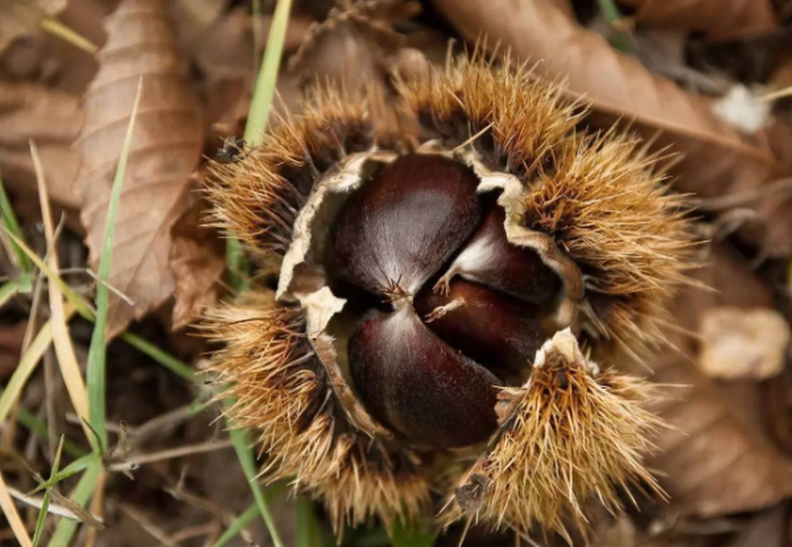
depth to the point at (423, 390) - 0.20 m
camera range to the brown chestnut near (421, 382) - 0.19 m
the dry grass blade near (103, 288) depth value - 0.22 m
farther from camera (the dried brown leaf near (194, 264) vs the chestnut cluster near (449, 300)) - the dried brown leaf
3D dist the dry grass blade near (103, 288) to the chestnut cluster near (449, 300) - 0.07 m
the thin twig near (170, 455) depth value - 0.23 m
